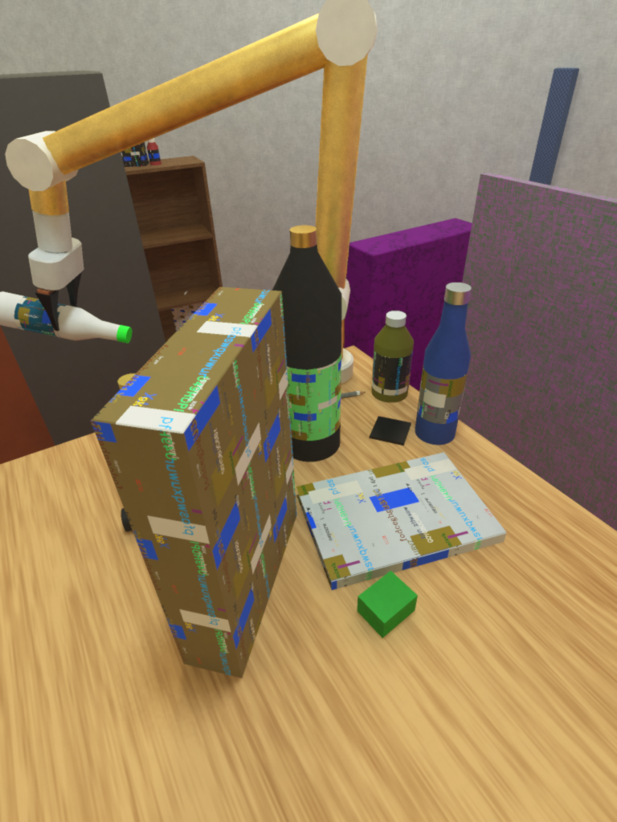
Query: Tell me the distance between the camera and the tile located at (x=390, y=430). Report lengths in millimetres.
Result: 732
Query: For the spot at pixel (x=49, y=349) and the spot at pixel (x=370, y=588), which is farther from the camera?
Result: spot at pixel (x=49, y=349)
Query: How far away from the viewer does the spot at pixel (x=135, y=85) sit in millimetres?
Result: 2831
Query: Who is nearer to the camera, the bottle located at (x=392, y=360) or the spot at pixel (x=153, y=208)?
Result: bottle located at (x=392, y=360)
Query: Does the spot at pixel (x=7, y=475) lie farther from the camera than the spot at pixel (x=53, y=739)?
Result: yes
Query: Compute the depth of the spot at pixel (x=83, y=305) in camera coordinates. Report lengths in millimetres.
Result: 1601
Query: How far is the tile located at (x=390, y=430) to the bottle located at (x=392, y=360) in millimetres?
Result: 110
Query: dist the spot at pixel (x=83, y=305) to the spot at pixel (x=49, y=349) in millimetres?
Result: 188
